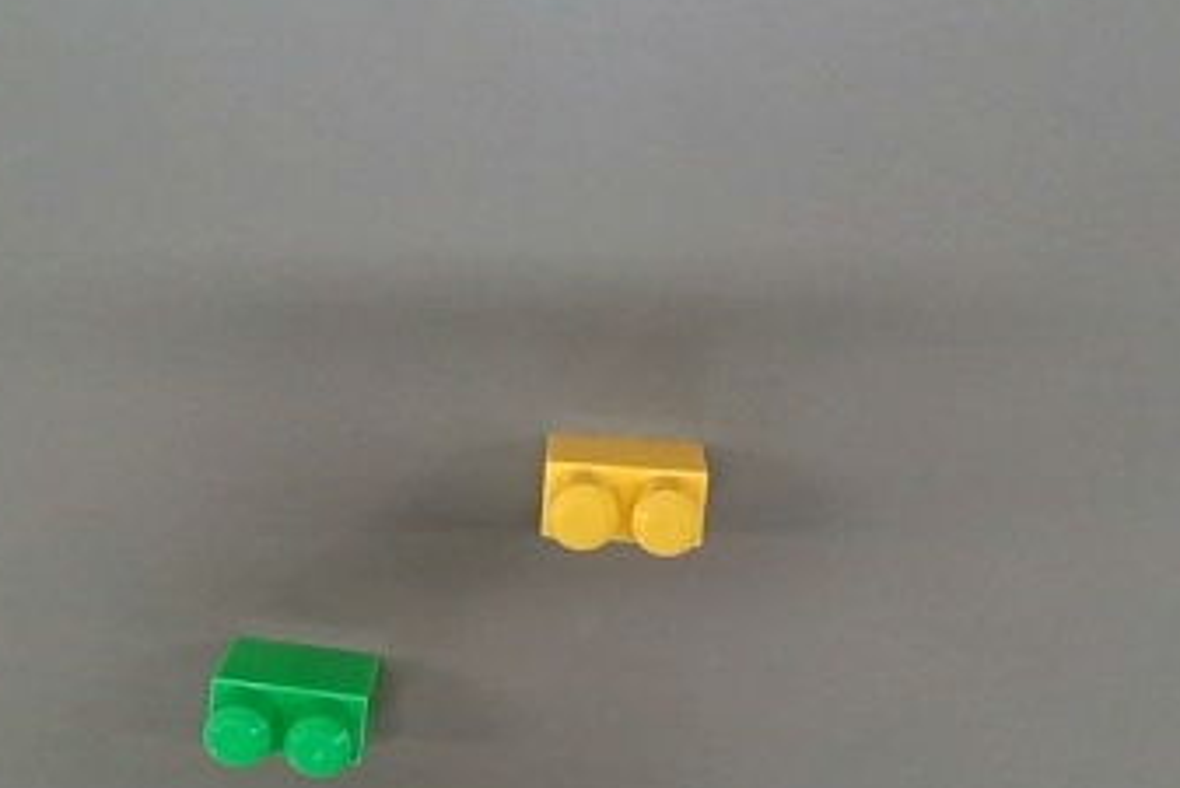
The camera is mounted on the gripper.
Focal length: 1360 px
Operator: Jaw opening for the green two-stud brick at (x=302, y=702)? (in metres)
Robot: 0.062 m
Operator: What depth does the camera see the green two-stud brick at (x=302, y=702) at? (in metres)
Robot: 0.537 m
